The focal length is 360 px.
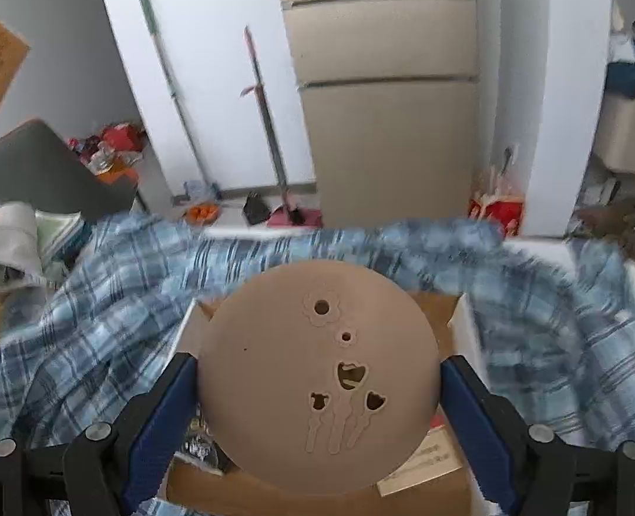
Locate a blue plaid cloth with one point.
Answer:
(81, 304)

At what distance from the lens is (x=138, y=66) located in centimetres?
139.8

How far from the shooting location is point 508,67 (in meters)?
1.146

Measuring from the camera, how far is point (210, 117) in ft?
5.193

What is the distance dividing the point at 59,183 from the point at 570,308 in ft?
3.790

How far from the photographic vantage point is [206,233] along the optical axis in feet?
1.512

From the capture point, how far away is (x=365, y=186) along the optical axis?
117.9 centimetres

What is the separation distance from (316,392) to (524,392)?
23.6 cm

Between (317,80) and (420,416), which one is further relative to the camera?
(317,80)

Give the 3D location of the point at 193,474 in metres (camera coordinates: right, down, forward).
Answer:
(-0.097, 0.170, 0.235)

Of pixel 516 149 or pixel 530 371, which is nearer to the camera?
pixel 530 371

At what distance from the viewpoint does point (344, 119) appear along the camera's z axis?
101.4 cm

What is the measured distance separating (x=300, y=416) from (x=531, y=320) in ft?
0.896

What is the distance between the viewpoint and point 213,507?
214 millimetres

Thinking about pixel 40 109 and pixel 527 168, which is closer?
pixel 527 168

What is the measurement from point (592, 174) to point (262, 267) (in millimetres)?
1837

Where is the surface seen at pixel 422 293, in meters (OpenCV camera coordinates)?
(0.088, 0.030, 0.293)

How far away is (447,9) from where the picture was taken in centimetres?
73.8
